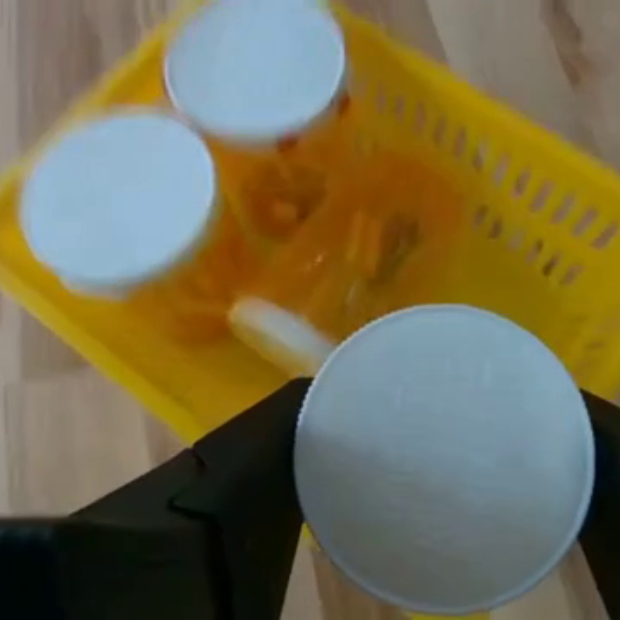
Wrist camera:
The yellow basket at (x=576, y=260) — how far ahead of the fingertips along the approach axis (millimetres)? 64
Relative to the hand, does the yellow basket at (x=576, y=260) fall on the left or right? right
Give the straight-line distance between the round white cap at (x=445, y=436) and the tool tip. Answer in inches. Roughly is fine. 1
